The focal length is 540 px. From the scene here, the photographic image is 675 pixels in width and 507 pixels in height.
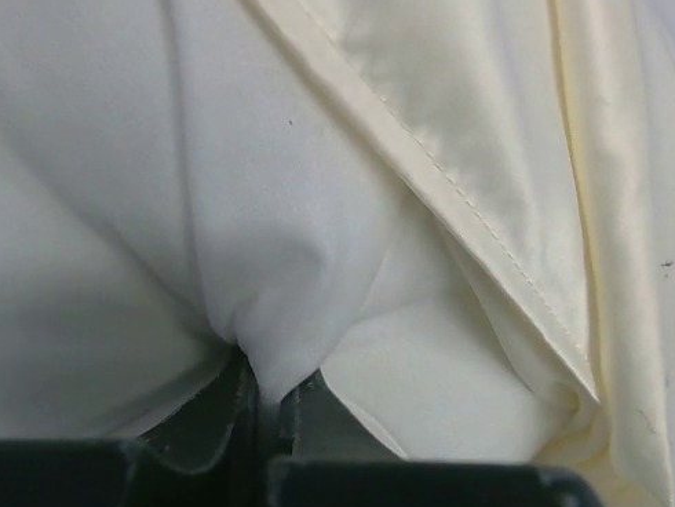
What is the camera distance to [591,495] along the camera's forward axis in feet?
0.11

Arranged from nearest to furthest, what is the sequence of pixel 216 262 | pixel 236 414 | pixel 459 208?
pixel 236 414 → pixel 216 262 → pixel 459 208

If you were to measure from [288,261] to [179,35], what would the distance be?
0.153 feet

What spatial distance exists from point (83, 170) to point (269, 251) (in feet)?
0.13

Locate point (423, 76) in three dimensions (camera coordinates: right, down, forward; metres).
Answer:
(0.018, -0.038, 0.120)

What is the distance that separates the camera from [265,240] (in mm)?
107

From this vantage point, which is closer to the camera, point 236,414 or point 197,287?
point 236,414

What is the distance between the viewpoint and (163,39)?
0.10 meters

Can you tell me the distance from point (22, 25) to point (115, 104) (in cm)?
2.0

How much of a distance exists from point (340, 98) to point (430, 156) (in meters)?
0.03

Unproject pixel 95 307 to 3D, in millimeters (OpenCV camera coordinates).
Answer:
(-51, 12, 111)

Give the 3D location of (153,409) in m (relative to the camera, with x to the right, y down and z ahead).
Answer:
(-0.044, 0.037, 0.123)

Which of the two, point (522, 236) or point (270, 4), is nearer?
point (270, 4)

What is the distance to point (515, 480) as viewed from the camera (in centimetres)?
3.3

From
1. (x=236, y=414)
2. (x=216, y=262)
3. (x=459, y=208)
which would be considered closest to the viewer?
(x=236, y=414)

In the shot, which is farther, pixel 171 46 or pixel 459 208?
pixel 459 208

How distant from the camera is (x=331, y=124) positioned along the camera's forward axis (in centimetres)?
11.4

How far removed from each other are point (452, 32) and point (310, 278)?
60mm

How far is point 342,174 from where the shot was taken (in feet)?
0.38

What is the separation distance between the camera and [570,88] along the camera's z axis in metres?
0.15

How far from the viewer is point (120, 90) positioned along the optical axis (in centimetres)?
9.8

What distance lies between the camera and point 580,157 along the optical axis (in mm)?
152

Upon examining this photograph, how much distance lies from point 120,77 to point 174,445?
0.07 metres
